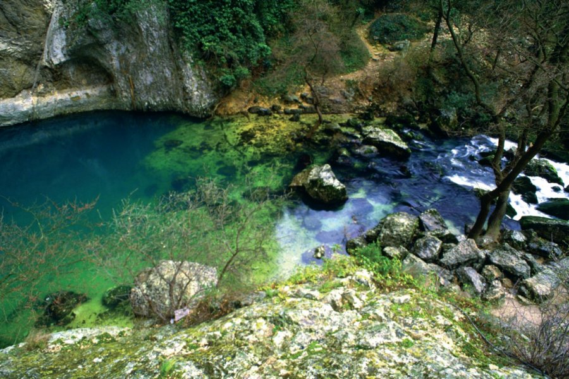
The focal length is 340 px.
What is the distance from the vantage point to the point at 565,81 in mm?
9406

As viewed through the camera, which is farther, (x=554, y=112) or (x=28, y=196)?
(x=28, y=196)

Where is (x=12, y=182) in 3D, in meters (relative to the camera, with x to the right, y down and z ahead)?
(-13.53, -0.36, 16.73)

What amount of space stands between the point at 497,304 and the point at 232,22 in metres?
19.5

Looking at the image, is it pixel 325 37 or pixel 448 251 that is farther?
pixel 325 37

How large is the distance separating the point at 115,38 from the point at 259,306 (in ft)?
66.3

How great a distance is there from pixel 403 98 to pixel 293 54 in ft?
26.0

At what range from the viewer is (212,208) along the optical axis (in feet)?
40.9

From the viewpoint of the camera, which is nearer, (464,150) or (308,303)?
(308,303)

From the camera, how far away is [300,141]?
18.9 metres

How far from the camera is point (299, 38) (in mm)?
21141

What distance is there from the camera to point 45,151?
1952 centimetres

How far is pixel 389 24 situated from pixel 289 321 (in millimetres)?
25126

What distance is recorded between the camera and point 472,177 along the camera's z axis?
52.6 feet

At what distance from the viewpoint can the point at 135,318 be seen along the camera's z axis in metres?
9.78

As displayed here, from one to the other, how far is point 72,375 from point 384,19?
2774cm

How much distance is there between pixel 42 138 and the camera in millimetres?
20453

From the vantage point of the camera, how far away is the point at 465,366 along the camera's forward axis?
14.7 feet

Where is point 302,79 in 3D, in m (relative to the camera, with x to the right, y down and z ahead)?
(1.24, -7.60, 23.19)

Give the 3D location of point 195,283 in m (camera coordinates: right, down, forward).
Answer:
(-2.57, 2.73, 9.73)

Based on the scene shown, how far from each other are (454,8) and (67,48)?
2475 cm

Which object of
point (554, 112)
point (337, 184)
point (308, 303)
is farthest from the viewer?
point (337, 184)

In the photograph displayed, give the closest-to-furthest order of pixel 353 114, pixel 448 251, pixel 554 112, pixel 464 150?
pixel 554 112 < pixel 448 251 < pixel 464 150 < pixel 353 114
